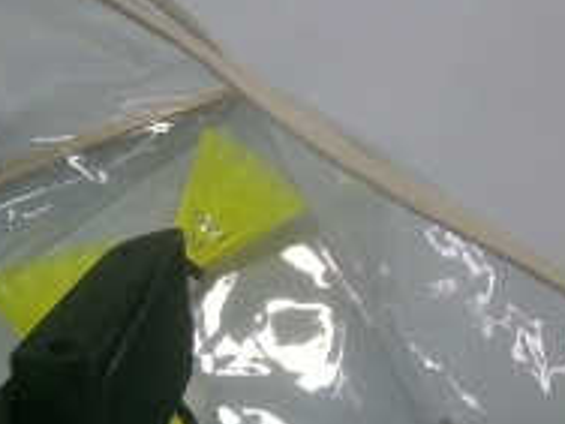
- Tell me how far it is between point <145, 49> and point <416, 287>. Measure in mm. Roughly is fine.
= 205
- How much distance lies between point <118, 175> and point <545, 347>, point to point in mm? Roughly is fine.
= 250
- Please tell me the depth of point <416, 287> as seen from the camera. Measure in mm. Roughly is fine.
= 355
- Give me the range from the camera to point <220, 64>. Measure in mm. Roughly is fine.
= 162
- Point <545, 347>: more than 800 mm from the lens or not? Return a boolean.
= False
- What is the depth value of point <145, 49> in mm? Roughly is fine.
= 385
